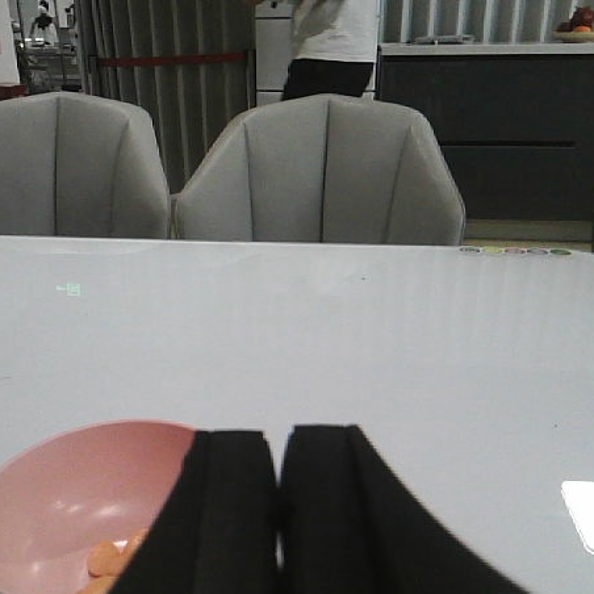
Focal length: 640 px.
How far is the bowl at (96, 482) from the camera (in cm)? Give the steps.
Actual size ~ 7.6 cm
Edges: (9, 463), (122, 540)
Size in the image = sqrt((122 - 9)**2 + (540 - 463)**2) = 137 px
Distance from the camera = focal length * actual size / size in the image = 640 * 7.6 / 137 = 35.5 cm
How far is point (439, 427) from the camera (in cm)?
47.6
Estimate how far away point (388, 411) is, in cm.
49.5
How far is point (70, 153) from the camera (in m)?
1.20
